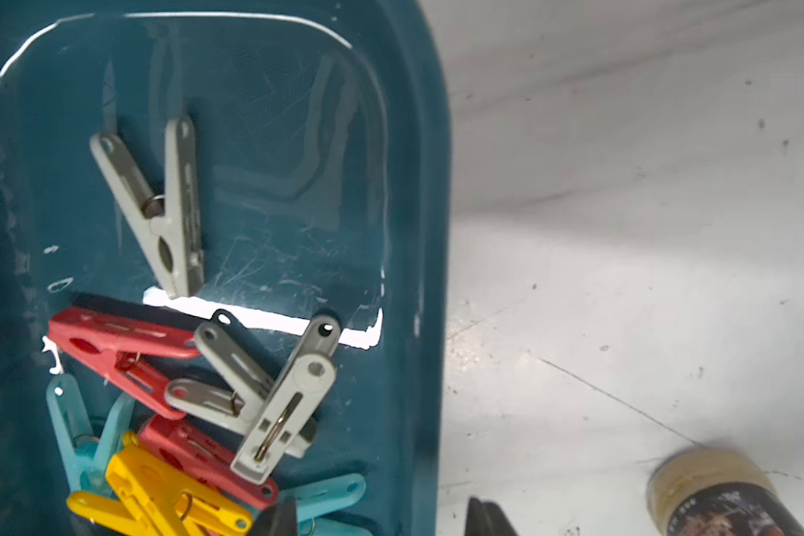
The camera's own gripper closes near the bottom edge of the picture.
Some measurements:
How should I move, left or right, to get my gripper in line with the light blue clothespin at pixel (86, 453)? Left!
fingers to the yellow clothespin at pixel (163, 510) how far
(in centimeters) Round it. Roughly 12 centimeters.
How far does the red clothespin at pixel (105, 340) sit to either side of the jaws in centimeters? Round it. Best guess: 10 centimeters to the left.
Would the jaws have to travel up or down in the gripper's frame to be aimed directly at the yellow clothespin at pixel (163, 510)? The gripper should go down.
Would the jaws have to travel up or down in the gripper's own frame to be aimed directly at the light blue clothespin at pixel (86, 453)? It's down in the gripper's frame.
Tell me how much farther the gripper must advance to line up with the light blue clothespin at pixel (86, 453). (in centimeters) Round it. Close to 8 centimeters.
